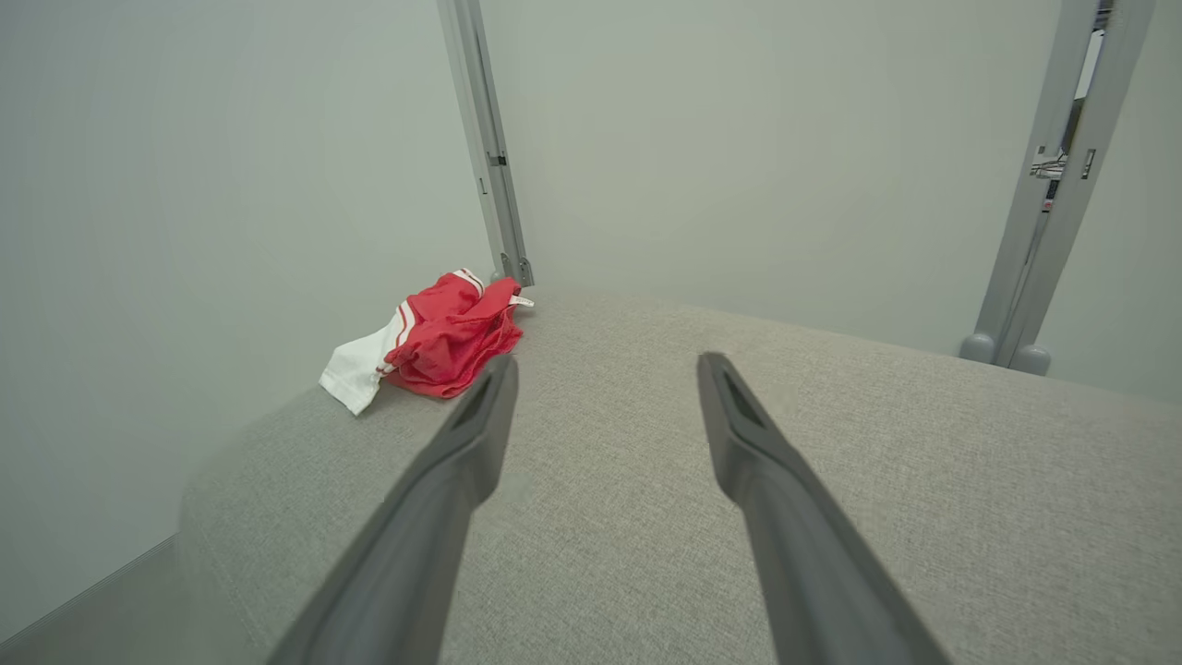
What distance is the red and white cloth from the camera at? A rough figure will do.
0.42m
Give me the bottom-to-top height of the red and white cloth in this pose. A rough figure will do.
0.06m
